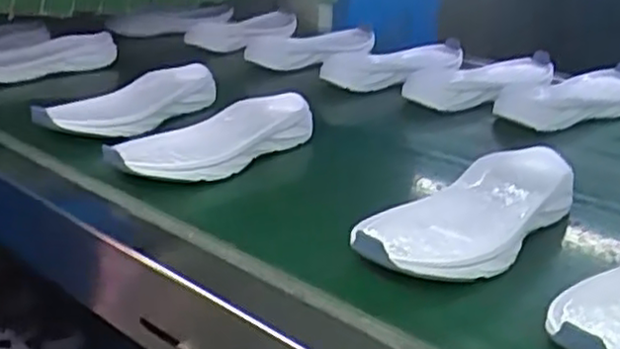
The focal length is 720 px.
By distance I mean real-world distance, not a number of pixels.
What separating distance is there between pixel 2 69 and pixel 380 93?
18.50 inches

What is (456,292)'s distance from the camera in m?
0.467

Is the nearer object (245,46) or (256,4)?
(245,46)

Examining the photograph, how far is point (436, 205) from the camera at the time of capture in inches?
21.58

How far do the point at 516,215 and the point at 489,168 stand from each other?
0.218 ft

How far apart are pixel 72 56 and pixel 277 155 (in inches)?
15.48

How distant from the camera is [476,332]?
0.441 meters

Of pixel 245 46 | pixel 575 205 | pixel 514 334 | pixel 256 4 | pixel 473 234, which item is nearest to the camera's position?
pixel 514 334

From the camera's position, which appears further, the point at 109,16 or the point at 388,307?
the point at 109,16

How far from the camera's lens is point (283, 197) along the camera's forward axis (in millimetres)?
710

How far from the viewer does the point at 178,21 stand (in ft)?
3.688

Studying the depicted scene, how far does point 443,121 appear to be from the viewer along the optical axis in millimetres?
803

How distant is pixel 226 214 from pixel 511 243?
258 mm

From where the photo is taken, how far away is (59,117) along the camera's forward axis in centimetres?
70.2

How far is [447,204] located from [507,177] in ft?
0.208

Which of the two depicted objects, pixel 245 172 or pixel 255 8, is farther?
pixel 255 8

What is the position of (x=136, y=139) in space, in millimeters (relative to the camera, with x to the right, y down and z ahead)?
(-158, -32, 662)

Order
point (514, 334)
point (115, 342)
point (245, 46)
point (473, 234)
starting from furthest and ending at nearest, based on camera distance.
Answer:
1. point (245, 46)
2. point (115, 342)
3. point (473, 234)
4. point (514, 334)

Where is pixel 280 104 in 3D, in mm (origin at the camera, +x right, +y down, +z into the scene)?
(-30, -72, 738)

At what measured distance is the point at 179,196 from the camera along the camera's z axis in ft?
1.990

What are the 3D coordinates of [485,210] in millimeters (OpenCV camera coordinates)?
(134, 27, 552)

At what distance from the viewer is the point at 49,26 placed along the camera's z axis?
3.107ft

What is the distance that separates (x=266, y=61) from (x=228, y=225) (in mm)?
398
